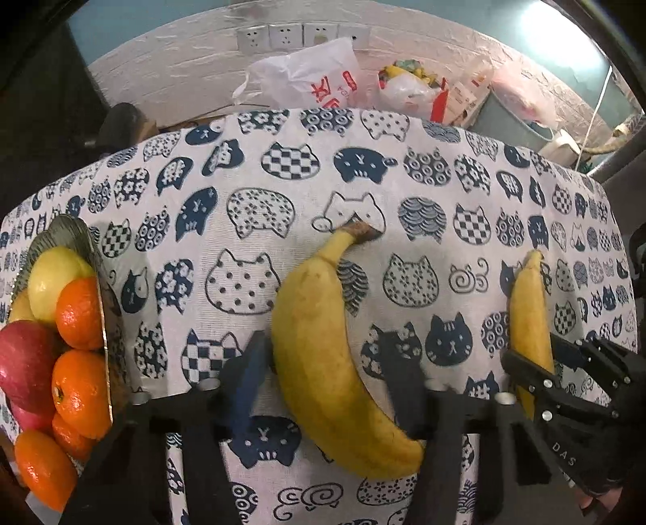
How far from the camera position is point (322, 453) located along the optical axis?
0.113 meters

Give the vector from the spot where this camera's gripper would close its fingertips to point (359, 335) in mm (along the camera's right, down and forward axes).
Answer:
(22, 2, 9)

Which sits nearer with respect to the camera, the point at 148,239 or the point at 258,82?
the point at 148,239

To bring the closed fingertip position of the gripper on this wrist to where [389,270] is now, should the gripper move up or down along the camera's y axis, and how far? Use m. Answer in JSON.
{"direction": "up", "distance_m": 0.036}

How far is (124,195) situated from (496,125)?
2.598 feet

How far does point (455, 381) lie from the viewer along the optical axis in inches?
5.41

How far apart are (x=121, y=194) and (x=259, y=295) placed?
16.7cm

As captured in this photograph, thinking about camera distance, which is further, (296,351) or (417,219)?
(417,219)

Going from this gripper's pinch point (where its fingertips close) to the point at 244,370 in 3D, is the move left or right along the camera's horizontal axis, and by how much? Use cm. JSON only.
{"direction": "left", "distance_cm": 2.8}

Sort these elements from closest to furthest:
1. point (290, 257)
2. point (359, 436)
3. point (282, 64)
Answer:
point (359, 436)
point (290, 257)
point (282, 64)

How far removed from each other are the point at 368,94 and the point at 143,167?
0.567 metres

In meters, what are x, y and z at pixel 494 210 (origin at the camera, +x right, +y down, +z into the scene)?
(0.150, -0.054, 0.172)

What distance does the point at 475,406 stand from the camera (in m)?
0.062

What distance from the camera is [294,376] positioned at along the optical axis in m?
0.100

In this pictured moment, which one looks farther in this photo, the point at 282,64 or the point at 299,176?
the point at 282,64

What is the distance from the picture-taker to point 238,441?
0.103 metres

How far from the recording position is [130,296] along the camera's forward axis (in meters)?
0.141

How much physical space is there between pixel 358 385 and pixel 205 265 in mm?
101

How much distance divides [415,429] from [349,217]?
130mm

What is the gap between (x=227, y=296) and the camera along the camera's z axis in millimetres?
126

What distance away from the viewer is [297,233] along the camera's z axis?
0.481ft

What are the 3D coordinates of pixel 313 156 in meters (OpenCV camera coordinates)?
(-0.006, -0.084, 0.165)

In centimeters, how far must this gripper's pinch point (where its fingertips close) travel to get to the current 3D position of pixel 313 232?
6.3

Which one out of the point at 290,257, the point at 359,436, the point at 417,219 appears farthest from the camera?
the point at 417,219

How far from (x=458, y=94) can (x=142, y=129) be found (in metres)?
0.972

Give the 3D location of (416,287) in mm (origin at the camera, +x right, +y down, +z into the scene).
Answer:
(62, 9, 152)

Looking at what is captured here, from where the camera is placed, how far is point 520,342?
0.435 ft
